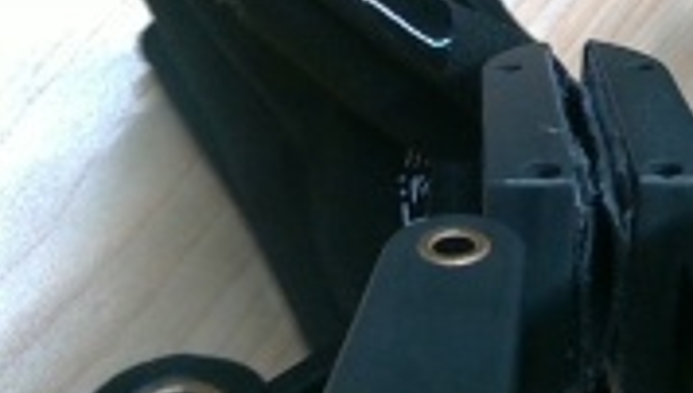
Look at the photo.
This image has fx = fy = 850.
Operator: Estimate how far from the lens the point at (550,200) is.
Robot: 8.2 centimetres
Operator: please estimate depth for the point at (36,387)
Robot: 16.1 centimetres
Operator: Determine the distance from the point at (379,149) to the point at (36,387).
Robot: 7.2 centimetres
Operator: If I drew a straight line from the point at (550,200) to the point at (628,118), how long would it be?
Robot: 1.7 centimetres
